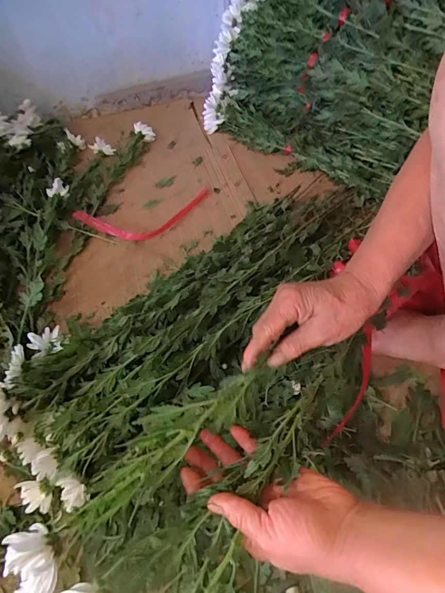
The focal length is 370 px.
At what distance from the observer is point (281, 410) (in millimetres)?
510

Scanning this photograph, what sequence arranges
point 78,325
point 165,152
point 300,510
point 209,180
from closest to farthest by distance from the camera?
1. point 300,510
2. point 78,325
3. point 209,180
4. point 165,152

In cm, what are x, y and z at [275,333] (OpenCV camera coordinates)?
(5.3, 3.7, 37.7)

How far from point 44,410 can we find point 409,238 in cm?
48.9

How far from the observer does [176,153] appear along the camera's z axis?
37.16 inches

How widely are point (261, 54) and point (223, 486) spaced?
0.940 m

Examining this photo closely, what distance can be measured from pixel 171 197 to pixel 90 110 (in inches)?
19.97

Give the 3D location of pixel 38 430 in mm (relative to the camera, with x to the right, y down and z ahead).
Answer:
(-242, 176, 492)

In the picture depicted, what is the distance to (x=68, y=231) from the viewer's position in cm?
74.7

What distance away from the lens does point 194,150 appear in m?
0.960

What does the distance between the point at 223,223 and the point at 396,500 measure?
550 mm

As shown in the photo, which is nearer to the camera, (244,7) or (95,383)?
(95,383)

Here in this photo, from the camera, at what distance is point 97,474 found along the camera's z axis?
45.7cm

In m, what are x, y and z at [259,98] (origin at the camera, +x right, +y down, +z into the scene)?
(0.092, -0.497, 0.936)

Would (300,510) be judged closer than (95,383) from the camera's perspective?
Yes

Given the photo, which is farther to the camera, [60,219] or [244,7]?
[244,7]

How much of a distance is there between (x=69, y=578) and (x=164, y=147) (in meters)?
0.888

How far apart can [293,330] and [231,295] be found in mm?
206

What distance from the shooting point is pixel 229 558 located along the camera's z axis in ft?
1.020

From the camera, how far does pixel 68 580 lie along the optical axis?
1.383ft

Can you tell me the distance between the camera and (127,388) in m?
0.498

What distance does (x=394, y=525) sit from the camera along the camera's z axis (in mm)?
279

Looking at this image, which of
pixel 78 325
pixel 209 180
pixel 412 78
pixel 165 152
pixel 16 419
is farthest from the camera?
pixel 165 152
